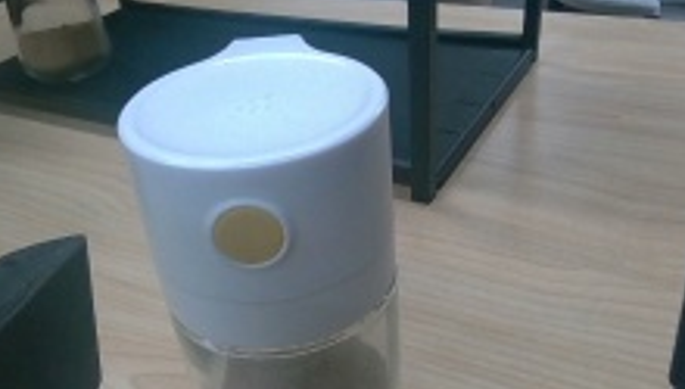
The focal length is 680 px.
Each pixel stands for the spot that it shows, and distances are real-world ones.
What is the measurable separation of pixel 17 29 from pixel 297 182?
1.546ft

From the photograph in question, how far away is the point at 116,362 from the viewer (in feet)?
0.971

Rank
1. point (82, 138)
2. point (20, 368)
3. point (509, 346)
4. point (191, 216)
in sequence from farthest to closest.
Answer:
1. point (82, 138)
2. point (509, 346)
3. point (191, 216)
4. point (20, 368)

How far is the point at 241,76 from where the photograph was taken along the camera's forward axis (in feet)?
0.581

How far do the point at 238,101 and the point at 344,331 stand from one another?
0.064 meters

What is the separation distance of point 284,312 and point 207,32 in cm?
51.0

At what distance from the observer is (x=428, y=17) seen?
12.38 inches

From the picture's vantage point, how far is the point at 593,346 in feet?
0.936

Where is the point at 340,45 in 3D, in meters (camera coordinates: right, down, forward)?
(-0.001, -0.123, 0.568)

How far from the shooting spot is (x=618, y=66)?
0.533 metres

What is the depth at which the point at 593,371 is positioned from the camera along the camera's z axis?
0.274 m

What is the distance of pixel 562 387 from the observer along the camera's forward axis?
268 mm

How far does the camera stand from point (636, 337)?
0.946 ft

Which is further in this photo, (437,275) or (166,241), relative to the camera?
(437,275)

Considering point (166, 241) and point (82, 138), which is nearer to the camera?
point (166, 241)

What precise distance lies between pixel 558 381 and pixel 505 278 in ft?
0.218

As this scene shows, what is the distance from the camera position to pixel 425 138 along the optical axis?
1.175 ft

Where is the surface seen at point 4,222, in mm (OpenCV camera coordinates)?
(-201, 17, 397)

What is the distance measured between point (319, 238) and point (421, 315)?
0.168 m

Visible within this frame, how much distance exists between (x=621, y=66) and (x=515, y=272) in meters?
0.276

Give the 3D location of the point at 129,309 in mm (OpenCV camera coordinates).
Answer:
(-104, 56, 325)

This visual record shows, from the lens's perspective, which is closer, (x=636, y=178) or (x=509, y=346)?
(x=509, y=346)

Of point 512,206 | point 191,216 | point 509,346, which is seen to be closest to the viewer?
point 191,216
